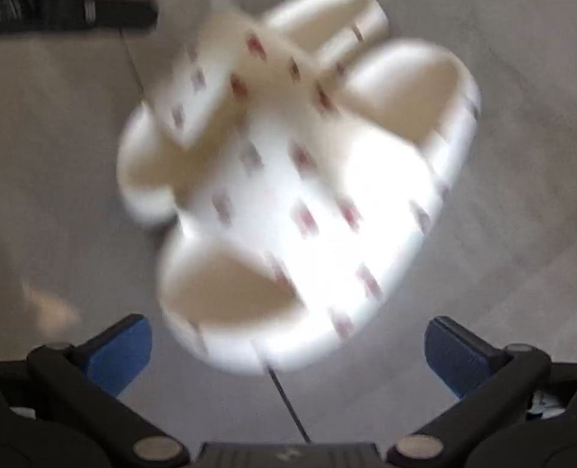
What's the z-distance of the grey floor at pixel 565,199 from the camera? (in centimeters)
22.0 centimeters
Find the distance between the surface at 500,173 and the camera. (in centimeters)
24.0 centimeters
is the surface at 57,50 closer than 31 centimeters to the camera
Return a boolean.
false
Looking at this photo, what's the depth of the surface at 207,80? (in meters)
0.224 meters
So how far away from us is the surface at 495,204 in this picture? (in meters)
0.231 meters
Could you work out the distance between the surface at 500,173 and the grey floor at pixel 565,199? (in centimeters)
4.3 centimeters
